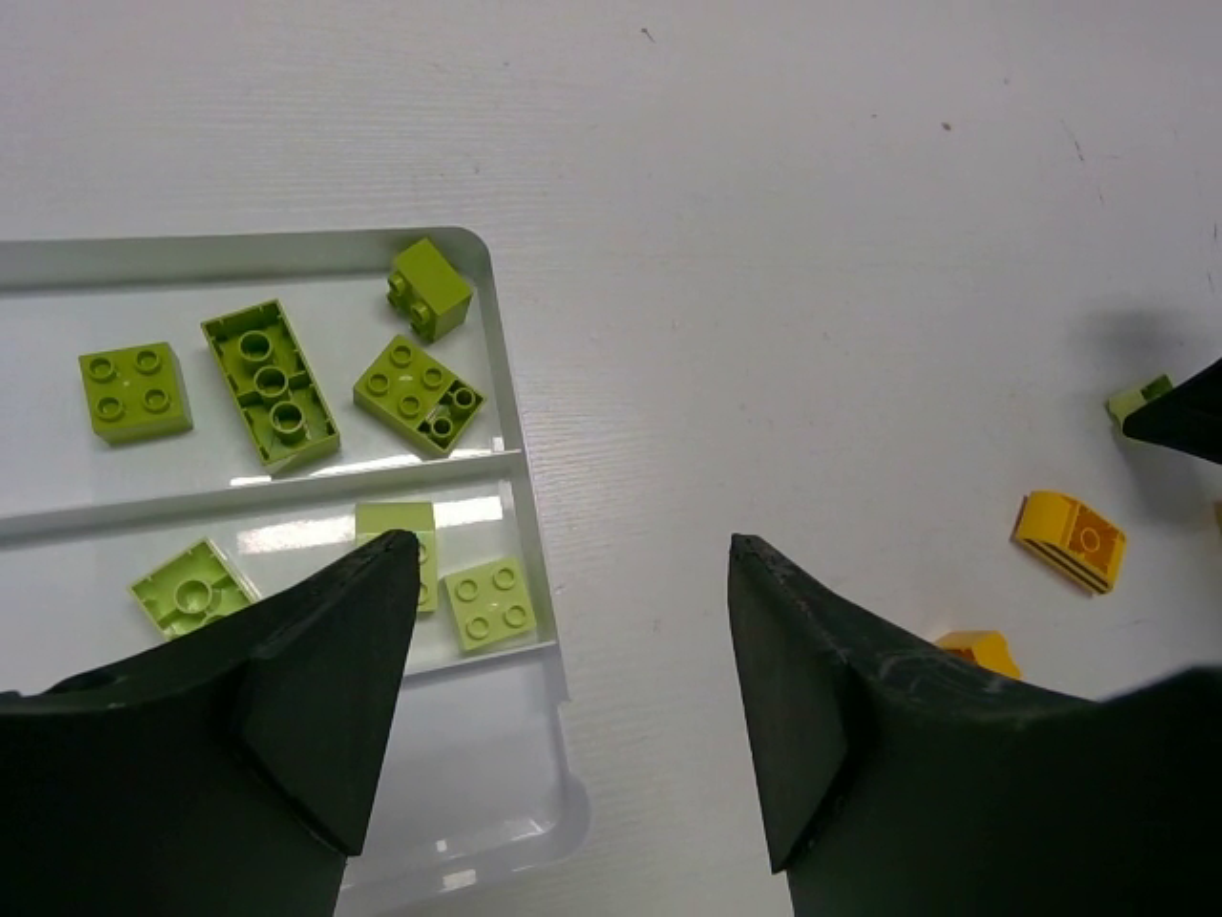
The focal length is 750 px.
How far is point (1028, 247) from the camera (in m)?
0.48
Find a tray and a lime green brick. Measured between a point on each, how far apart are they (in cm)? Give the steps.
Tray: at (482, 803), depth ≈ 31.0 cm
Lime green brick: at (134, 386), depth ≈ 28.8 cm
Difference across the image ≈ 21.6 cm
Depth difference = 31.0 - 28.8 = 2.2 cm
Distance = sqrt(difference across the image^2 + depth difference^2) = sqrt(21.6^2 + 2.2^2) = 21.7 cm
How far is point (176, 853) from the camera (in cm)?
6.8
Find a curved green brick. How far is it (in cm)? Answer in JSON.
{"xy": [430, 291], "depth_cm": 31.9}
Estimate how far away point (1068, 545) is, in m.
0.41
